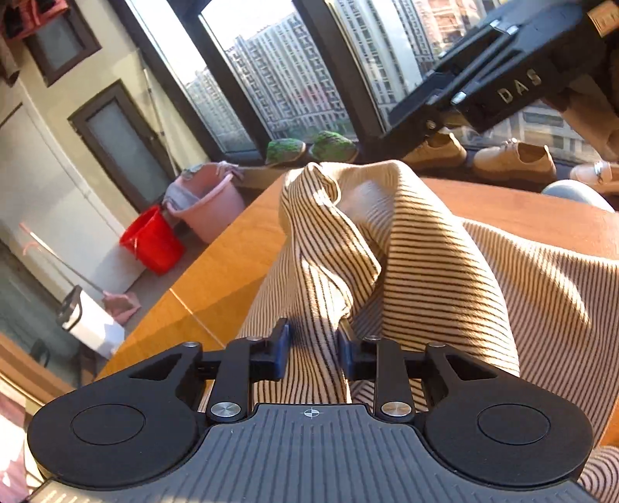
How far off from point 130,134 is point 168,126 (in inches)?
11.27

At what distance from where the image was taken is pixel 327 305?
131 millimetres

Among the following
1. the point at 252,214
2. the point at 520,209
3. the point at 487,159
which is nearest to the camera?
the point at 520,209

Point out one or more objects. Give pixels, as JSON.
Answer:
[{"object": "striped garment", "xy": [445, 248]}]

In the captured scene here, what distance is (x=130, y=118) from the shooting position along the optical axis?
1.525 meters

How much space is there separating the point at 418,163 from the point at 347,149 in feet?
0.988

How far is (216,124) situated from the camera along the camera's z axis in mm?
1756

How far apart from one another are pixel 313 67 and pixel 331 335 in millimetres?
1068

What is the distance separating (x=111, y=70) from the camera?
129.3 centimetres

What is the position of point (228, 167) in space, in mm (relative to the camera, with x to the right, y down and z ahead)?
(-465, -512, 1566)

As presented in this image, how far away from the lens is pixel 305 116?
116.5 cm

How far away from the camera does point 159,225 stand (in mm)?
1577

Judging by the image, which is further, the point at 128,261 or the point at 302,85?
the point at 128,261

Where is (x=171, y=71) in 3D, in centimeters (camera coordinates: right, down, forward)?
(-94.5, -126.8, 151.1)

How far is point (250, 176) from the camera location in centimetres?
167.9

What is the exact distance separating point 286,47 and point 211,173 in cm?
98.6

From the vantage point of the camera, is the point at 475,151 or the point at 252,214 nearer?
the point at 252,214

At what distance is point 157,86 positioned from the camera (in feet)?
5.111
